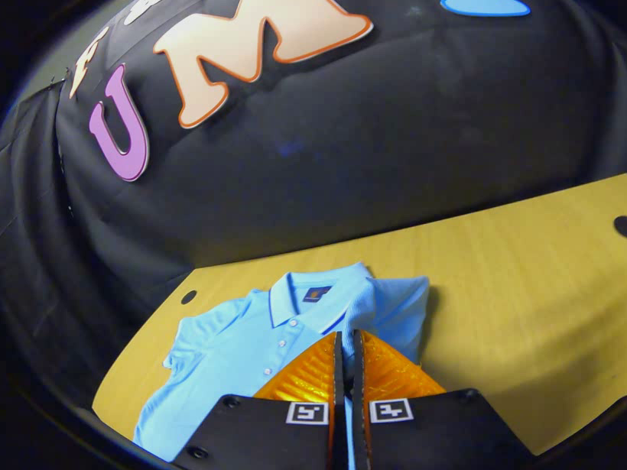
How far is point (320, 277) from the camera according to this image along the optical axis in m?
0.372

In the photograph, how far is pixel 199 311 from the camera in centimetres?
44.0

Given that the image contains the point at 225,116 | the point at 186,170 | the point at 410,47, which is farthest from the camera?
the point at 186,170

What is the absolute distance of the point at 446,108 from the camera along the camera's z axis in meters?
0.251

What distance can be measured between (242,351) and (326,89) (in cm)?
42.7

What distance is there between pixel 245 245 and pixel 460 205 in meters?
0.424

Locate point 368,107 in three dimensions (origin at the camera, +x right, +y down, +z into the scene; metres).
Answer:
(0.069, -0.196, 0.283)

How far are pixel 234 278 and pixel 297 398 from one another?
45.7cm

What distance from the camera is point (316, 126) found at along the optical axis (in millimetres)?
320

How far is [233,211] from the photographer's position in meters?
0.457

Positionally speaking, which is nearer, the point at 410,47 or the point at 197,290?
the point at 410,47

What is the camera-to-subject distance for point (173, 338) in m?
0.390

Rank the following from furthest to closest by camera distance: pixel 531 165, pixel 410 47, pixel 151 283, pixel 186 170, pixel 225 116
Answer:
pixel 151 283
pixel 186 170
pixel 225 116
pixel 531 165
pixel 410 47

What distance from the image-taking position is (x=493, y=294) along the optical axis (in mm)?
195

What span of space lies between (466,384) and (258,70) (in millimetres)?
495

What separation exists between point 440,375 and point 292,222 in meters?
0.354

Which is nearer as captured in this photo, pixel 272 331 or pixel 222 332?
pixel 272 331

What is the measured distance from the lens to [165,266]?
0.652 m

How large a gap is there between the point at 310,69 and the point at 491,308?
0.402m

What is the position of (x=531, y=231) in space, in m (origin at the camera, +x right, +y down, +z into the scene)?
(0.276, -0.001, 0.223)

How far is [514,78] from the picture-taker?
181 millimetres

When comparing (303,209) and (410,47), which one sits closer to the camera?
(410,47)

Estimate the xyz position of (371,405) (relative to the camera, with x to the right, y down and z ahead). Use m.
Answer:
(0.017, 0.067, 0.064)
